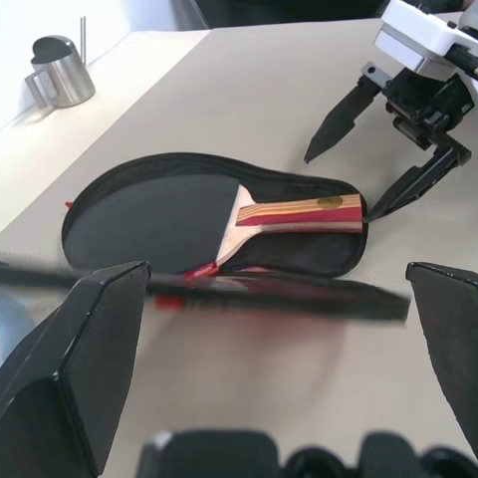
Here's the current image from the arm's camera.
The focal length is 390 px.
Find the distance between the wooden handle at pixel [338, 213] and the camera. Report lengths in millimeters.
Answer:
~301 millimeters
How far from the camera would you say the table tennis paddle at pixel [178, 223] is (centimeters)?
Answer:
~34.7 centimeters
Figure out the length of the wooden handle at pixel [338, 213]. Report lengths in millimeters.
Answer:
~101 millimeters
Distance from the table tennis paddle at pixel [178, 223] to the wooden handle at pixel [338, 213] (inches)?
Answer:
~5.4 inches
